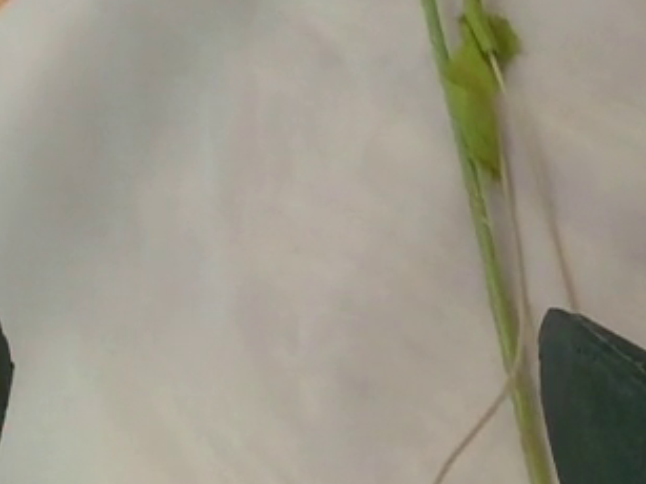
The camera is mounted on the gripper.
* **the spot at (123, 230) depth estimate:** 0.38 m.
* **the spot at (295, 346) → the spot at (543, 257) length:** 0.09 m.
* **camera depth of the spot at (38, 451):** 0.38 m.
* **the spot at (163, 438) depth estimate:** 0.35 m.
* **farthest of the spot at (543, 257) and the spot at (188, 30):** The spot at (188, 30).
* **camera depth of the spot at (295, 346):** 0.33 m.
